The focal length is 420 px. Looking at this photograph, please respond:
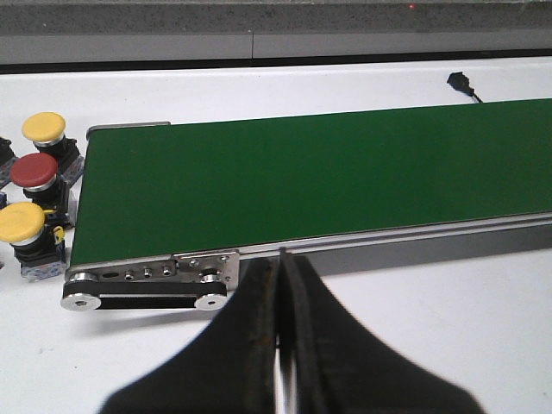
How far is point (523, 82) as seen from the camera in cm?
63.2

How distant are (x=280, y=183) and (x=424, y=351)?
0.635ft

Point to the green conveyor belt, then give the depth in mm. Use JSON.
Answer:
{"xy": [310, 177], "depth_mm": 398}

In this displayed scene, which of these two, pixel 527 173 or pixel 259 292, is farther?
pixel 527 173

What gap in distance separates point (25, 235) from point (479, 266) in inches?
16.21

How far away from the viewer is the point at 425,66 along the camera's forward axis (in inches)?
25.20

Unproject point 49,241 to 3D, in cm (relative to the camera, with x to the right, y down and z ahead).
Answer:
(-19.6, 4.5, 37.1)

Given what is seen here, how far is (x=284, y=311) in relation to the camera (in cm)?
10.2

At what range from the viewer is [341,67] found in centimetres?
62.7

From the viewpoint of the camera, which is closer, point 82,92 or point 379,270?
point 379,270

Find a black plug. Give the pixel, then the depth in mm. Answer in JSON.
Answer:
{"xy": [461, 84], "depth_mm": 611}

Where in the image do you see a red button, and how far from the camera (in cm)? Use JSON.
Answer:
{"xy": [34, 172], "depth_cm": 37.2}

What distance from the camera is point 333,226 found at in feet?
1.196

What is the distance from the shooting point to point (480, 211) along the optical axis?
0.383 m

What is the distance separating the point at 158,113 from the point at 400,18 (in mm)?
353

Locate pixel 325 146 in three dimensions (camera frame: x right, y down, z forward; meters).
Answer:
(0.049, -0.043, 0.426)

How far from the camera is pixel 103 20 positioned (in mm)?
528

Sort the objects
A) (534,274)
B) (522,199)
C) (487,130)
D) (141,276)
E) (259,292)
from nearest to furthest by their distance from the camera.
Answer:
(259,292) → (141,276) → (522,199) → (534,274) → (487,130)

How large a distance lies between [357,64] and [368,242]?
13.86 inches

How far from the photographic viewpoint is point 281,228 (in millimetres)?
360
